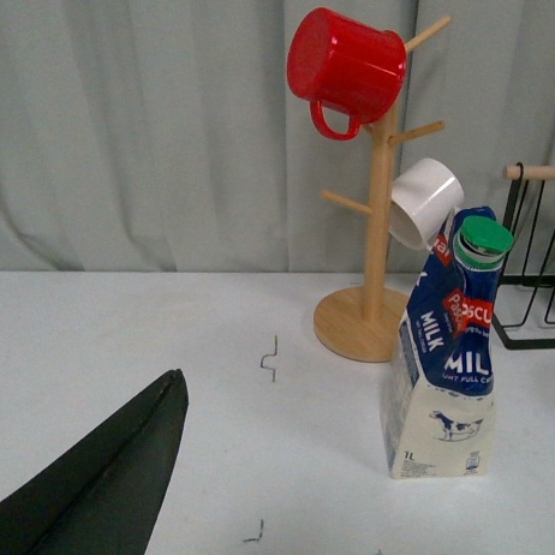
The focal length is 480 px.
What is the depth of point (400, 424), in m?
0.350
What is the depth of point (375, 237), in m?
0.465
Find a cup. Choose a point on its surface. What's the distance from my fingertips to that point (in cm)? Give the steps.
Where the fingertips would meet: pixel (372, 375), depth ≈ 10.2 cm
Cup: pixel (345, 63), depth ≈ 34.3 cm
Forward = object depth - fingertip depth = 34.3 - 10.2 = 24.1 cm
Right of the fingertips ≈ 0.2 cm
Down from the fingertips ≈ -17.3 cm
Straight-line distance = √(forward² + right² + down²) = √(24.1² + 0.2² + (-17.3)²) = 29.7 cm
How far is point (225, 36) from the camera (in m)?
0.448
